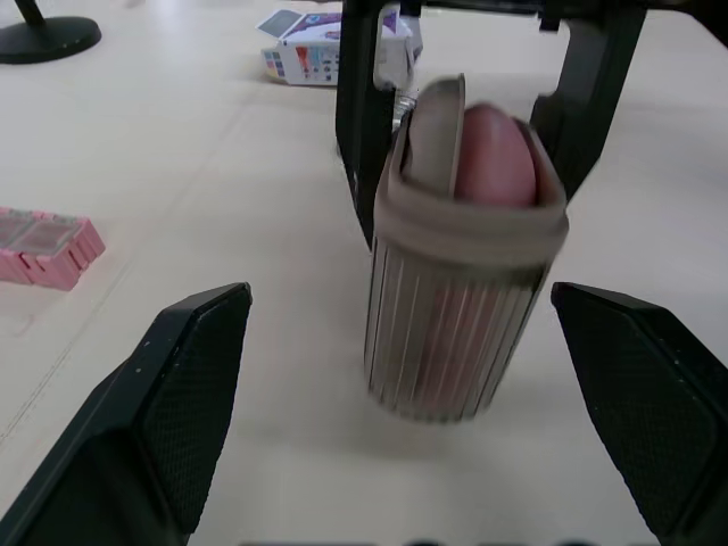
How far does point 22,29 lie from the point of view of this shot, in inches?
16.9 in
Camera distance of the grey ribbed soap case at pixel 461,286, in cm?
9.6 cm
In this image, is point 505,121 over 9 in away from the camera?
no
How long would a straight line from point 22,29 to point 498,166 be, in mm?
538 mm
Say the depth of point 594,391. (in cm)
8.6 cm
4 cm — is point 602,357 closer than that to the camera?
no
